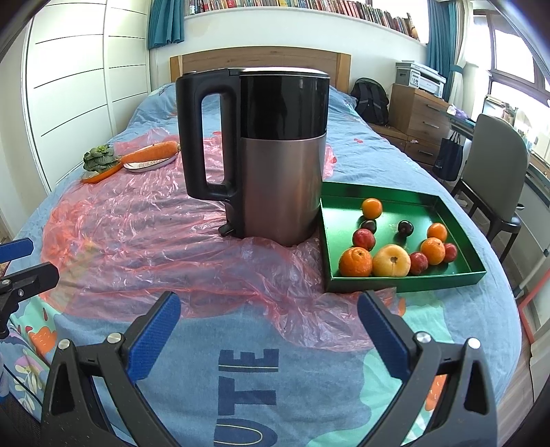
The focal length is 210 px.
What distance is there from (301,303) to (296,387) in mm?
93

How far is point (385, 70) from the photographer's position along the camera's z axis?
1269mm

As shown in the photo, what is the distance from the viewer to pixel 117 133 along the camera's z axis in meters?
1.175

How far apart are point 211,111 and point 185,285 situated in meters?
1.079

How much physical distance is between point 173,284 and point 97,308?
0.123 metres

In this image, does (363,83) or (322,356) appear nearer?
(322,356)

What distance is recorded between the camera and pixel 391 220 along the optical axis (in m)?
0.343

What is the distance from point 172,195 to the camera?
385 millimetres

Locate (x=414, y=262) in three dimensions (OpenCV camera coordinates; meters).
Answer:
(0.207, 0.045, 0.247)

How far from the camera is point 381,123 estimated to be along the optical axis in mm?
1414

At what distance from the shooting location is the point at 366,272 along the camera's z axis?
9.18 inches

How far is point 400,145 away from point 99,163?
1907 millimetres

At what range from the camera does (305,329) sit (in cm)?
19.8

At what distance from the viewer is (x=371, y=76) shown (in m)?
1.335

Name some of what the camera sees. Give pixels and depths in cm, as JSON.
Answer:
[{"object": "green tray", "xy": [405, 280], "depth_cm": 22.1}, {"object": "kettle", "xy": [272, 154], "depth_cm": 21.9}]

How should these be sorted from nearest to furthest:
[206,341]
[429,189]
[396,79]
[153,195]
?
[206,341] < [153,195] < [429,189] < [396,79]

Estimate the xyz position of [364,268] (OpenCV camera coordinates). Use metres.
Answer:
(0.114, 0.045, 0.233)
